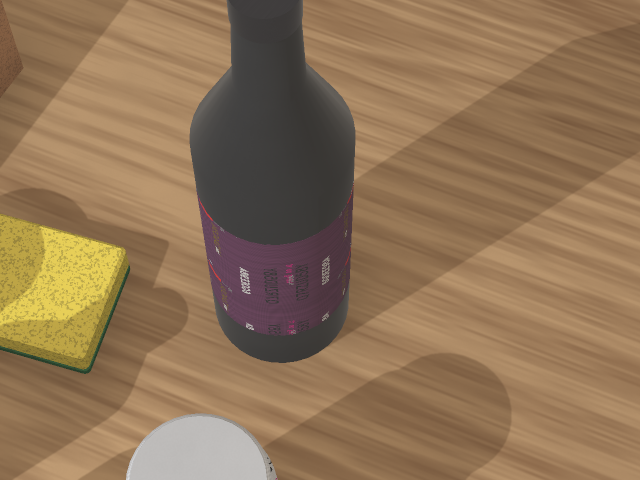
Prompt: Straight-line distance, the surface at (327, 227) to the surface at (18, 54) (inches)? Leave out the unit.
Response: 11.5

Prompt: From the camera, how far is the bottle near (275, 189) (inches)? Leave out the unit.
Response: 26.2

Prompt: the depth at the surface at (485, 300) (inches)? Leave out the unit.
Response: 33.7

Prompt: I want to know how far the surface at (200, 267) is from the camera. In inches, please. Leave out the unit.
Response: 34.0

Prompt: Please identify which of the surface at (7, 316) and the surface at (327, 227) is nearest the camera.
Response: surface at (327, 227)

Prompt: Work out how far the bottle near (275, 189) is from the surface at (432, 338). In inches, please. Leave out the unit.
Response: 8.4

Prompt: Find the depth of the surface at (432, 338). In inches, please. Leave out the unit.
Response: 33.3

